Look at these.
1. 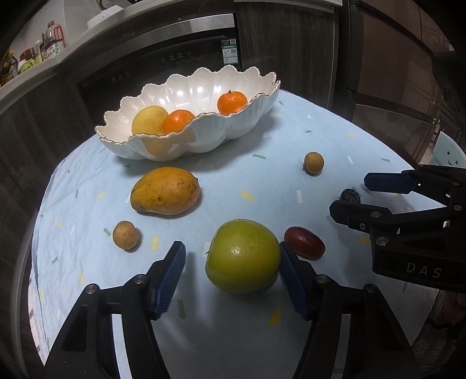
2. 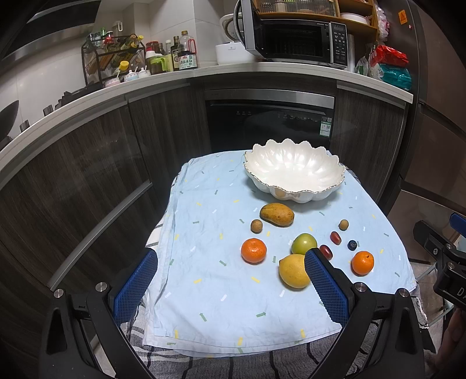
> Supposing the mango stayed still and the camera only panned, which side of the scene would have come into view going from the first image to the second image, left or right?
Left.
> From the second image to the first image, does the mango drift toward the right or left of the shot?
Left.
